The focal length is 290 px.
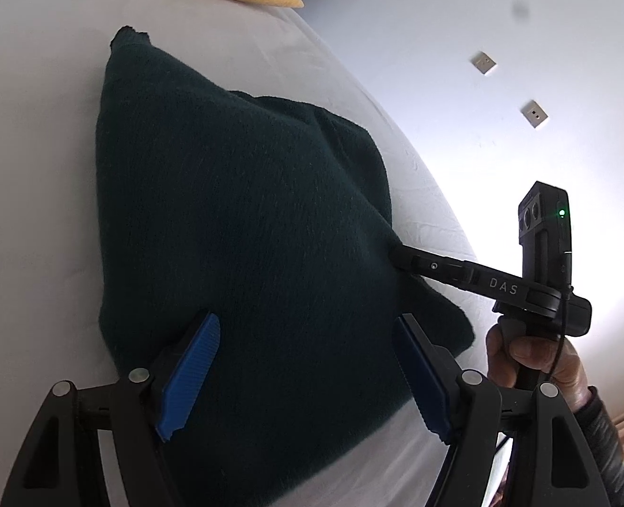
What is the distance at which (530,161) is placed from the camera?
1.053 metres

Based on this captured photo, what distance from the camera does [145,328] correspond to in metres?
0.098

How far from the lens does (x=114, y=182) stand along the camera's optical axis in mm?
108

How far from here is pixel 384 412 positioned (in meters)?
0.153

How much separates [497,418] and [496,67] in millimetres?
1582

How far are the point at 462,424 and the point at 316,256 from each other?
0.113 metres

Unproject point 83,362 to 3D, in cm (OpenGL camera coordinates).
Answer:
(-8.8, -4.3, -8.3)

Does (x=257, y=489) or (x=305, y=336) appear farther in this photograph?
(x=305, y=336)

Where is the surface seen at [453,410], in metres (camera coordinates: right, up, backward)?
(0.038, -0.042, -0.064)

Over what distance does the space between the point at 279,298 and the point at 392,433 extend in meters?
0.118

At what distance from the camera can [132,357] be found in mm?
92

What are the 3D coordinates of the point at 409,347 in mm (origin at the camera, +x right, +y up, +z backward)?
(35, -34, -99)

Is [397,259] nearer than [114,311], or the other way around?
[114,311]

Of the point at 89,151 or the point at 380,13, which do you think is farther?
the point at 380,13

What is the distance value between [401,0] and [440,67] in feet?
1.676

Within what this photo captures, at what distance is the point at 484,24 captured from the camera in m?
0.948

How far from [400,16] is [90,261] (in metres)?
1.803

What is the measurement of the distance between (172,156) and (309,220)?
8.0cm

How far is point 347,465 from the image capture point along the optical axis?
13.0 centimetres

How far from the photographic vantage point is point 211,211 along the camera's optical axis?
0.425 ft

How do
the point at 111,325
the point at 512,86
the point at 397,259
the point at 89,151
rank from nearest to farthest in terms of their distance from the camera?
the point at 111,325, the point at 89,151, the point at 397,259, the point at 512,86

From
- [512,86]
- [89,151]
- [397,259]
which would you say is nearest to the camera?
[89,151]

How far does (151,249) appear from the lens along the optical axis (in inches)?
4.25
